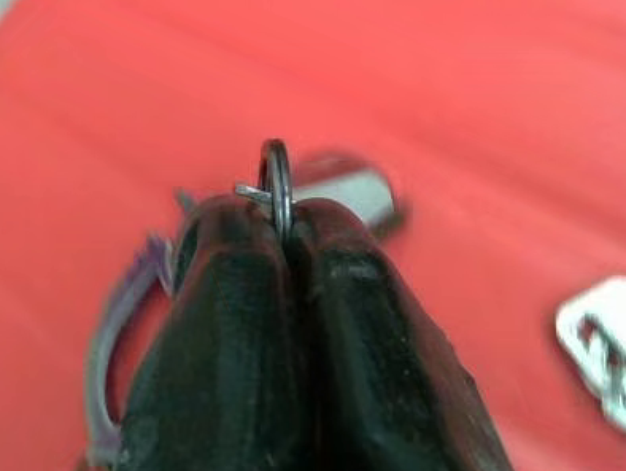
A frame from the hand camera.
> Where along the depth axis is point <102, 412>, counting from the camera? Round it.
16 centimeters
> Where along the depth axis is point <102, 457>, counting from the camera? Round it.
15 centimeters
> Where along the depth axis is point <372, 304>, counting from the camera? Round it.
7 centimeters
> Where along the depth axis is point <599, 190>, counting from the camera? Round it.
15 centimeters
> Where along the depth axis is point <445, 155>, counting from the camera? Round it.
16 centimeters
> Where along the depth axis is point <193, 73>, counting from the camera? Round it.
19 centimeters
